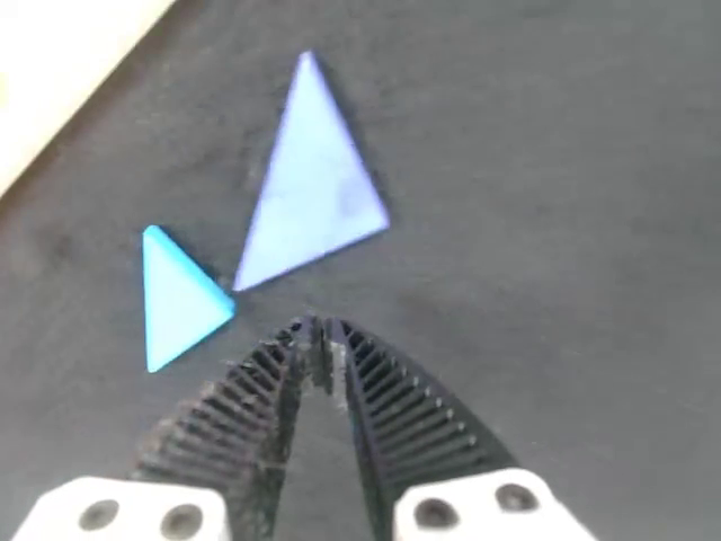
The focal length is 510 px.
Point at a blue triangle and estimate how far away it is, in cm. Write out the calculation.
Pixel: (186, 304)
Opposite edges: (144, 299), (227, 296)
Size in the image = √((227 - 144)² + (299 - 296)²) = 83 px
Physical size ≈ 2.4 cm
Depth = focal length · physical size / size in the image = 510 · 2.4 / 83 = 14.7 cm
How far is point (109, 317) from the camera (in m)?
0.162
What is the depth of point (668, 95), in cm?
13.5
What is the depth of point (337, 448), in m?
0.188
